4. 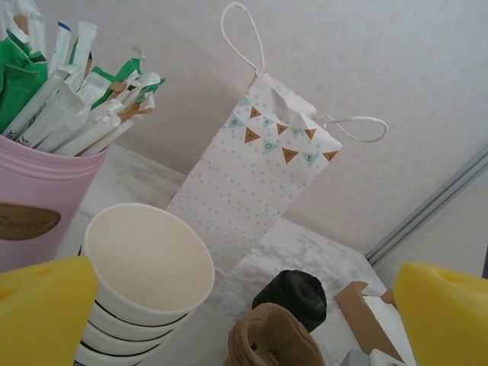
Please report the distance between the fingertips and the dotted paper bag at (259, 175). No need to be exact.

234 millimeters

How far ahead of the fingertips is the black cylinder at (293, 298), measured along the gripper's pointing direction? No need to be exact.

205 millimeters

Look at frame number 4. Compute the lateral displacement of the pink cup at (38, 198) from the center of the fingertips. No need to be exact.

left by 160 millimeters

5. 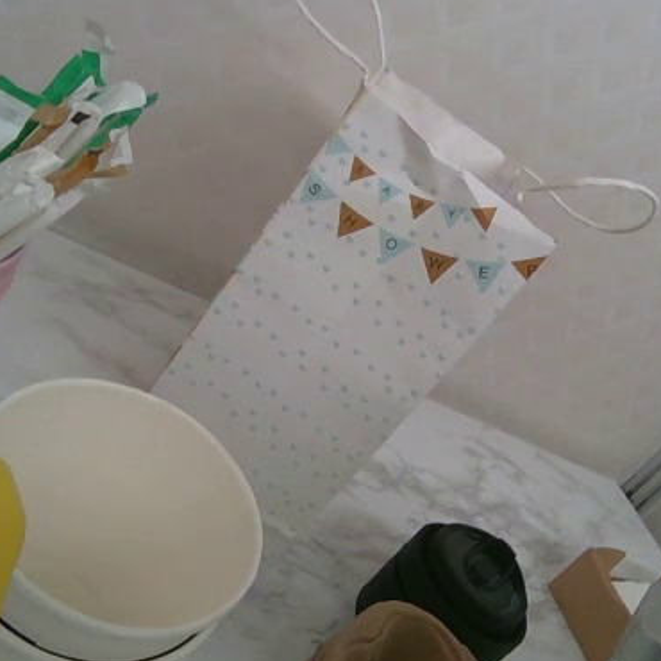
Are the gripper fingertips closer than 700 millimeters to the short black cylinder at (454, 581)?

yes

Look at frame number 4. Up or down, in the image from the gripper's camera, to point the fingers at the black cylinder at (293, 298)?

down

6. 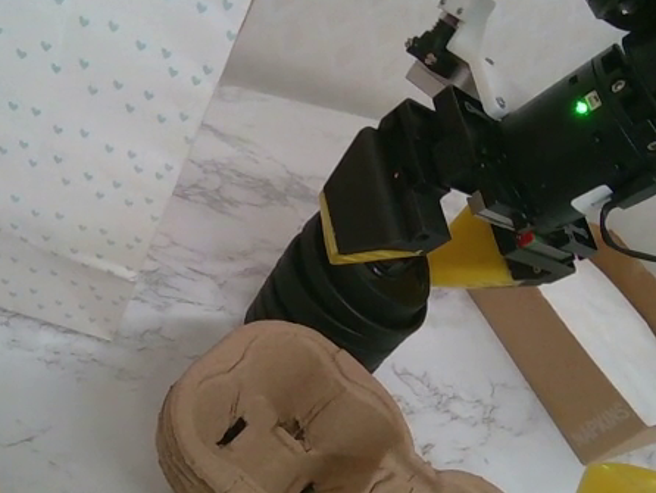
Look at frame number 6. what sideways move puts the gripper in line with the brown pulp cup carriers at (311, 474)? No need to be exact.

right by 12 millimeters

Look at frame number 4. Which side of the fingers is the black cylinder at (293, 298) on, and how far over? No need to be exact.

right by 64 millimeters

